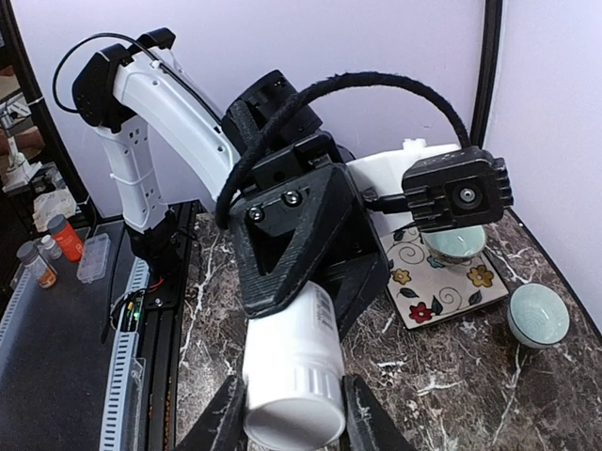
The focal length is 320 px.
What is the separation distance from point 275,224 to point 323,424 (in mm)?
103

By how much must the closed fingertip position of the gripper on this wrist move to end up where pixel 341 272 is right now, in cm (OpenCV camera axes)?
(2.6, -2.7, 7.8)

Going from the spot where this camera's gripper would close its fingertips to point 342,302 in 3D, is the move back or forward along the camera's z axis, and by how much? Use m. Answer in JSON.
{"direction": "forward", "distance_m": 0.051}

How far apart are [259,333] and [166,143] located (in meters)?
0.66

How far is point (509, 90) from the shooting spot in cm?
56.8

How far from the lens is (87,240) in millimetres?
667

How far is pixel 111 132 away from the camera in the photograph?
13.31 inches

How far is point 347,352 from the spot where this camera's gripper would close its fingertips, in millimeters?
384

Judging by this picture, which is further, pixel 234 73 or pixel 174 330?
pixel 234 73

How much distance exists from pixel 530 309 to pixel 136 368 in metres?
0.64

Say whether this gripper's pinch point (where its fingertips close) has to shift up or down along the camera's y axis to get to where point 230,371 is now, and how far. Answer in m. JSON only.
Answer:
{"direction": "down", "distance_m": 0.163}

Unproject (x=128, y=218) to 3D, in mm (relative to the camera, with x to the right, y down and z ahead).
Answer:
(-258, -12, 464)

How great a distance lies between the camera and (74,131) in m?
0.59

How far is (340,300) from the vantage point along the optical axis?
14.6 cm

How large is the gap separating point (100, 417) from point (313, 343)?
492mm

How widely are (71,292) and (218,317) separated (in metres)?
0.36

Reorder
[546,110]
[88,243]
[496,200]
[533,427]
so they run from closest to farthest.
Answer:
[496,200] → [533,427] → [546,110] → [88,243]

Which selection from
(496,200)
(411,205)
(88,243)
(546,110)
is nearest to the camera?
(496,200)

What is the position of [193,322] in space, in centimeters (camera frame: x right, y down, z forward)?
(-16.6, 16.2, 51.0)

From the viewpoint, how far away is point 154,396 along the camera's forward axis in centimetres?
41.1

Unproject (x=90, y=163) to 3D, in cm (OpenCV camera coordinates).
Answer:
(-47.8, -14.8, 65.5)

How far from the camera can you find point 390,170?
17.5 cm

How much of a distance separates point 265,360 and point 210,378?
0.41m

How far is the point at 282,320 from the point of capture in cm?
10.2

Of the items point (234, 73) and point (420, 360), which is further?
point (234, 73)

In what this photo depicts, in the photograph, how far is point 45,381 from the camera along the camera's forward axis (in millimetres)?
417
